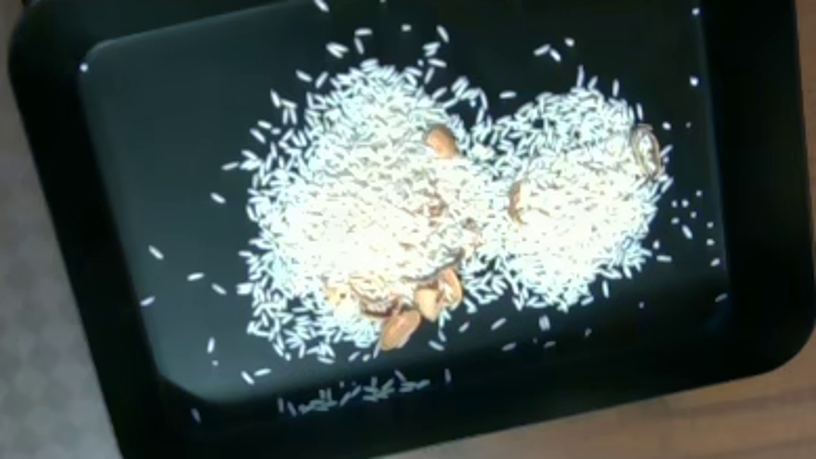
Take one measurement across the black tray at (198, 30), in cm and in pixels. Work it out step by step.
Physical size ≈ 27.9 cm
Edge pixels: (66, 255), (800, 97)
Size in pixels = √((800 − 66)² + (255 − 97)²) = 751 px
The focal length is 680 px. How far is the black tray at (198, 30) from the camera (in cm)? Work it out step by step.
Distance from the camera = focal length × physical size ÷ size in pixels = 680 × 27.9 ÷ 751 = 25.3 cm
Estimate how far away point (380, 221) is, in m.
0.28
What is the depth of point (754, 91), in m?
0.26
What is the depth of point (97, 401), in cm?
29.2
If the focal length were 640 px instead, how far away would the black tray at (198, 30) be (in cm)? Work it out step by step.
Distance from the camera = focal length × physical size ÷ size in pixels = 640 × 27.9 ÷ 751 = 23.8 cm
